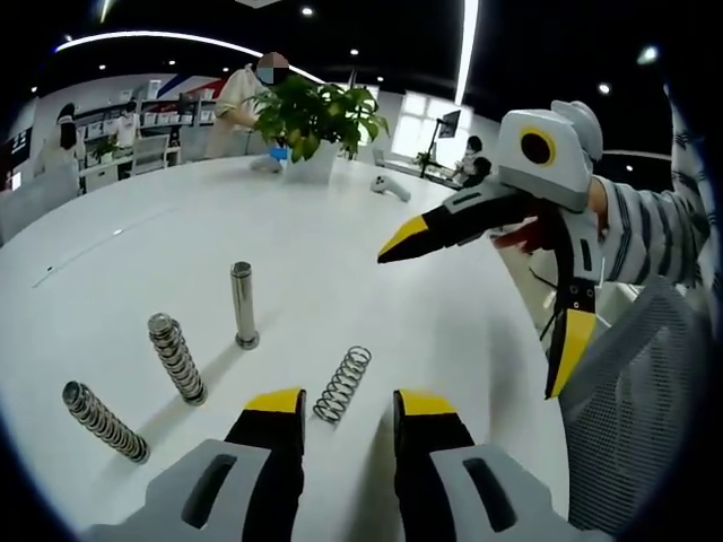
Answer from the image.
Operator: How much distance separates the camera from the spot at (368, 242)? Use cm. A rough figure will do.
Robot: About 33 centimeters.
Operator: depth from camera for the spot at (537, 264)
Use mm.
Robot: That's 2730 millimeters.
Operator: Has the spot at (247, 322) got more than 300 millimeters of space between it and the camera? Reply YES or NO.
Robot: NO.
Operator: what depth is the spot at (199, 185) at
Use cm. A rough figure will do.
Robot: 47 centimeters, roughly.
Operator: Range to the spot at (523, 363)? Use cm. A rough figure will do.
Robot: About 18 centimeters.
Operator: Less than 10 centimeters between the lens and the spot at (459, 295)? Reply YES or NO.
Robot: NO.
